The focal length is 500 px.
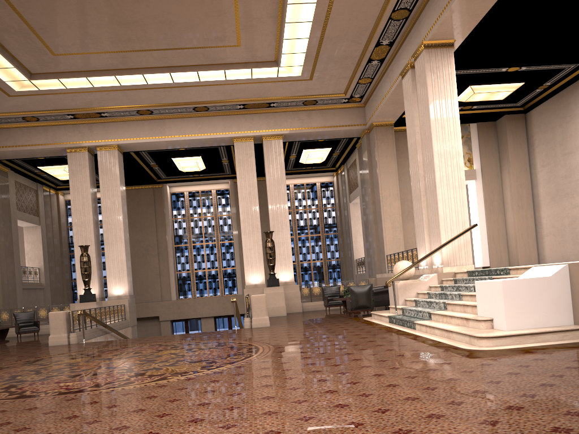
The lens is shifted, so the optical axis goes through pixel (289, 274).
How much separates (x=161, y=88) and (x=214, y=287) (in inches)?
452

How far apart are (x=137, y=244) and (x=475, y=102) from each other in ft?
52.4

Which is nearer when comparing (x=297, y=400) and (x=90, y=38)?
(x=297, y=400)

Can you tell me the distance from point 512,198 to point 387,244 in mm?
4830

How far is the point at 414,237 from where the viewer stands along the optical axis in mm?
18038

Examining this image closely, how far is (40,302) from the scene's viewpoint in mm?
21341

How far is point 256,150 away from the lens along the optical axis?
19.6 metres

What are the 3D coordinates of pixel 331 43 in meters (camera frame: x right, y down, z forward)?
(1.11, -6.16, 13.31)

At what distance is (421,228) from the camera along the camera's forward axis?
1275 centimetres

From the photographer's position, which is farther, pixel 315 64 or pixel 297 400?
pixel 315 64

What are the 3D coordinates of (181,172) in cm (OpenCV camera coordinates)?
(-492, -466, 2273)

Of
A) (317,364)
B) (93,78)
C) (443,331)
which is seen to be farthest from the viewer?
(93,78)

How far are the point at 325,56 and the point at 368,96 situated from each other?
3446 mm

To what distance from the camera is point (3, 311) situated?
1761cm

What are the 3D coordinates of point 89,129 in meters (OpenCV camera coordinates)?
(-6.92, -5.01, 17.20)

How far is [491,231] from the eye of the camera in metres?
18.2

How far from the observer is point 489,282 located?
6.90m

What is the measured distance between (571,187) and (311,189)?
12484 millimetres

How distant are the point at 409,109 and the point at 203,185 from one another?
46.0 feet

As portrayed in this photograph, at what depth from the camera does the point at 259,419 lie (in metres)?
3.74

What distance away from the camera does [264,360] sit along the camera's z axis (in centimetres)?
673

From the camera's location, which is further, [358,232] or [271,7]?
[358,232]

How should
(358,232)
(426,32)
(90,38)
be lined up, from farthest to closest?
(358,232), (90,38), (426,32)
